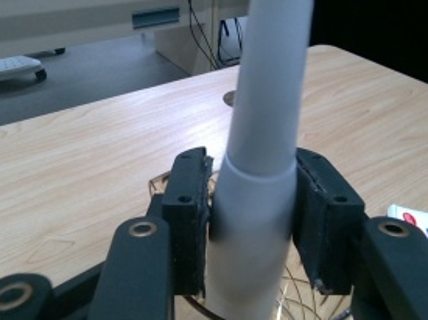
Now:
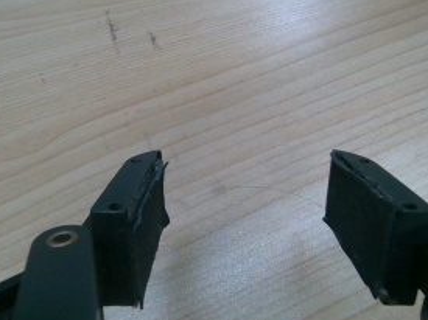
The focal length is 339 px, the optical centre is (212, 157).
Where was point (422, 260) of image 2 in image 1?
on the gripper
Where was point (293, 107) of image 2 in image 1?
out of view
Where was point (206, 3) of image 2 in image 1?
out of view
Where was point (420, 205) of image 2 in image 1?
on the gripper
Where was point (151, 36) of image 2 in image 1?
out of view
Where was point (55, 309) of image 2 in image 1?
on the gripper
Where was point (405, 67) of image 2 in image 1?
out of view
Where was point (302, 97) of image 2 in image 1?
out of view
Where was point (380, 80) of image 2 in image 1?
out of view
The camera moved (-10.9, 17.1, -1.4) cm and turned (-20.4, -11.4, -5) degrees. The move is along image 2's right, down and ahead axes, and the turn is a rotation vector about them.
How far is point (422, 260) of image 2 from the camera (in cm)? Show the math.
Same point in image 1: it moves with the camera, so can't triangulate
Estimated depth ≈ 7.1 cm
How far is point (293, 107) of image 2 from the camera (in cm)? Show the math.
Same point in image 1: out of view, so can't triangulate
Estimated depth ≈ 16.2 cm
